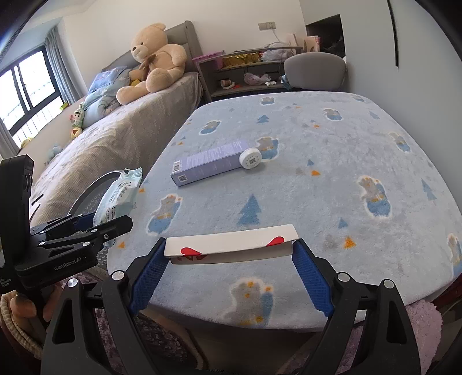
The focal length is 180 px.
Operator: Looking at the round white lid, how wide is it?
Robot: about 39 millimetres
Operator: Say which is nearer to the lens: the large teddy bear or the packet.
Robot: the packet
Operator: The purple carton — depth?
Robot: about 303 millimetres
Operator: Compare the depth of the round white lid and the bed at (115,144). Which is farther?
Robot: the bed
Operator: Say how far the large teddy bear at (156,61) is from the packet at (120,196).
Robot: about 1735 millimetres
